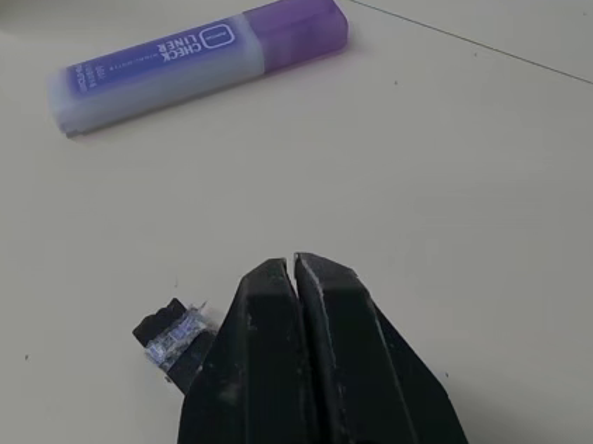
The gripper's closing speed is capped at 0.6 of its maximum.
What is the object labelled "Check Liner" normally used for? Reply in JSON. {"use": "highlighting or marking text"}
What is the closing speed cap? 0.6 of maximum
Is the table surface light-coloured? Yes, the surface is a pale, off-white colour.
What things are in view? A purple highlighter, a small black object with a worn label, and black gripper fingers.
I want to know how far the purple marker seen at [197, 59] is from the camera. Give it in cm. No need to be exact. That's 21 cm.
